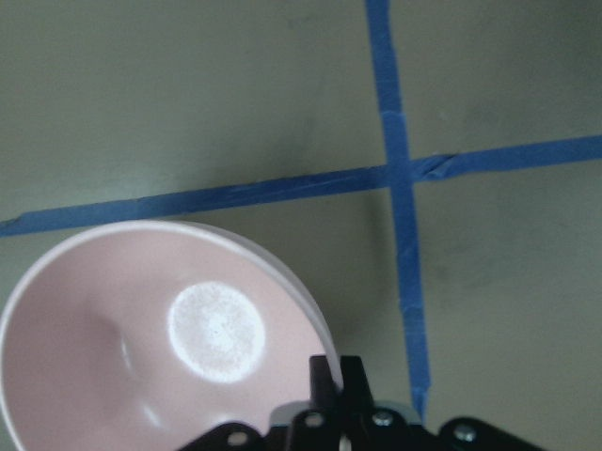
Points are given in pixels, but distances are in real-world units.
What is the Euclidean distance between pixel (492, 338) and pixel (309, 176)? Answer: Approx. 110 millimetres
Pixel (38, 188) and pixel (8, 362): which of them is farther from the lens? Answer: Pixel (38, 188)
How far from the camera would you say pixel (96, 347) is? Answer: Approx. 184 millimetres
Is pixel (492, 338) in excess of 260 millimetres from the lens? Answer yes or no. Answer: No
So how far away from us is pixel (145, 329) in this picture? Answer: Approx. 195 millimetres
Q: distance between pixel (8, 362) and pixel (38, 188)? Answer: Approx. 81 millimetres
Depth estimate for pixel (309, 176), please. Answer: Approx. 190 millimetres
